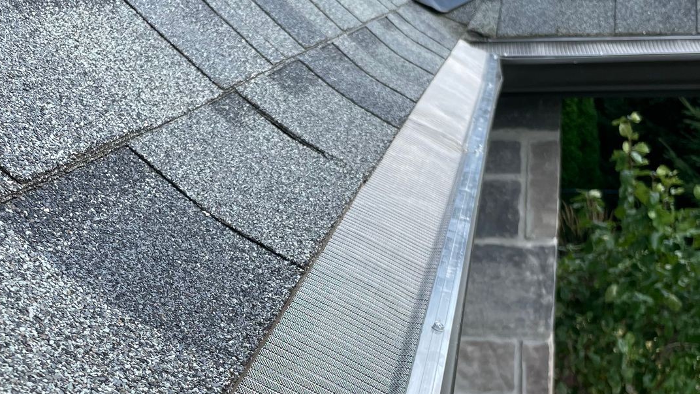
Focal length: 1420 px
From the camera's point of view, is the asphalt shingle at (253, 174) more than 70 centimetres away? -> yes
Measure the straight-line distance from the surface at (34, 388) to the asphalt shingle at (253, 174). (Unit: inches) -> 11.4
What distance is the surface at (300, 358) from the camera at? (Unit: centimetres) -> 91.8
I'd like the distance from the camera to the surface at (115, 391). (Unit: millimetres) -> 804
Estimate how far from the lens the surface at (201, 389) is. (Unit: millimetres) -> 834
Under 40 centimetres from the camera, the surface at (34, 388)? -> no
